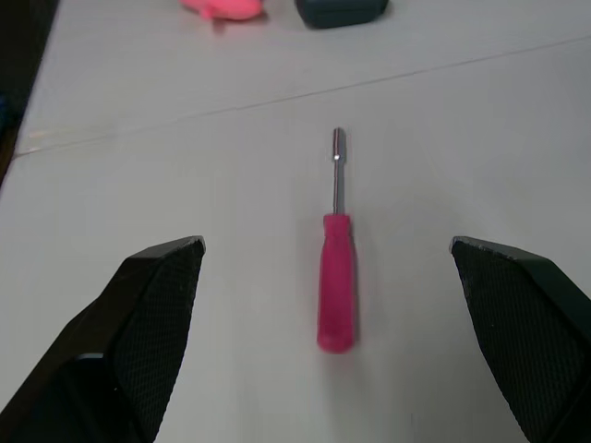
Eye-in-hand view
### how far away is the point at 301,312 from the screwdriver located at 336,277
approx. 29 mm

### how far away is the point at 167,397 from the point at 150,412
approx. 8 mm

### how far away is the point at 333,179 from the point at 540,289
approx. 209 mm

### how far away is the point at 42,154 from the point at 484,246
approx. 367 mm

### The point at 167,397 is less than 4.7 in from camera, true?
yes

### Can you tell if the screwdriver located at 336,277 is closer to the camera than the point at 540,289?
no

